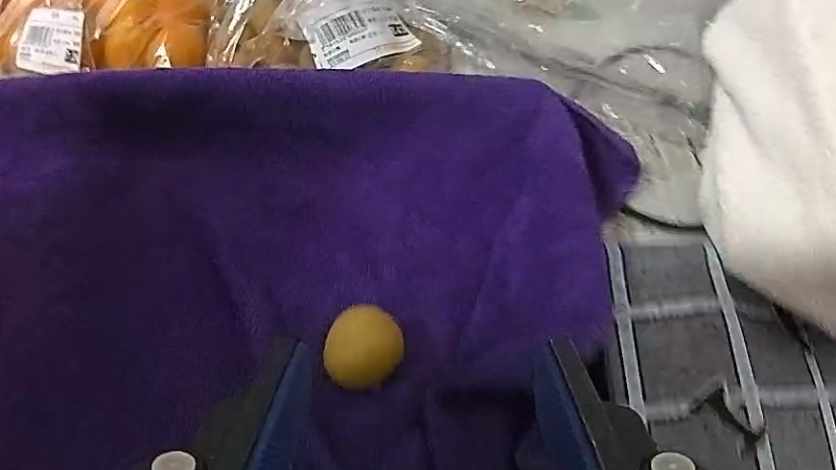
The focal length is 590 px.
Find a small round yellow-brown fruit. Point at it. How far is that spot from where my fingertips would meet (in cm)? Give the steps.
Where the fingertips would meet: pixel (428, 366), depth ≈ 12.9 cm
Small round yellow-brown fruit: pixel (364, 345), depth ≈ 17.3 cm
Forward = object depth − fingertip depth = 17.3 − 12.9 = 4.4 cm
Right of the fingertips ≈ -1.9 cm
Down from the fingertips ≈ 0.6 cm
Distance = √(forward² + right² + down²) = √(4.4² + (-1.9)² + 0.6²) = 4.8 cm
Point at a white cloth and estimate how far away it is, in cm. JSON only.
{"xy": [823, 198], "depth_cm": 17.8}
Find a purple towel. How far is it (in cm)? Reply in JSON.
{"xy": [151, 223], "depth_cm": 22.0}
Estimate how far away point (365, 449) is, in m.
0.168
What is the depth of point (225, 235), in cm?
21.8
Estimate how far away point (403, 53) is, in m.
0.268
